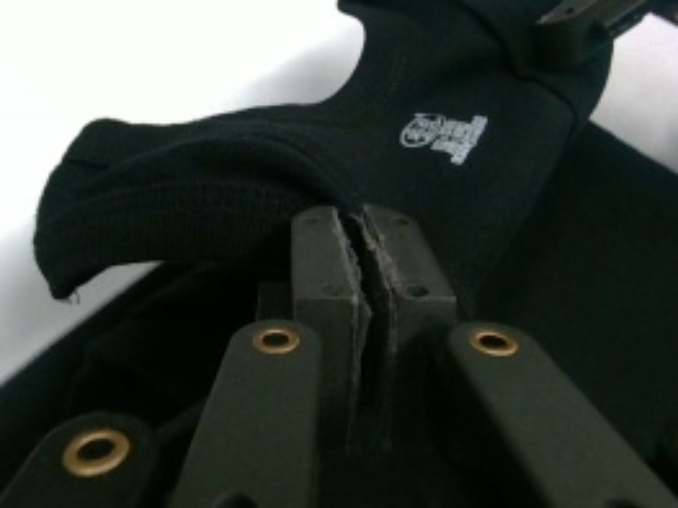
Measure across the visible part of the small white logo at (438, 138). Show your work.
Physical size: about 2.4 cm
Edges: (400, 136), (477, 141)
Size in pixels = sqrt((477 - 400)^2 + (141 - 136)^2) = 77 px
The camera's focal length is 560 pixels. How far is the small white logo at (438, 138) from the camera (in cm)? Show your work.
Depth = focal length * physical size / size in pixels = 560 * 2.4 / 77 = 17.5 cm
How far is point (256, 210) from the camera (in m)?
0.11
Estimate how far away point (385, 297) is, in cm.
8.2
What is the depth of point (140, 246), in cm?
11.7
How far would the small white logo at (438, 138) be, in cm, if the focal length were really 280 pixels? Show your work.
Depth = focal length * physical size / size in pixels = 280 * 2.4 / 77 = 8.7 cm
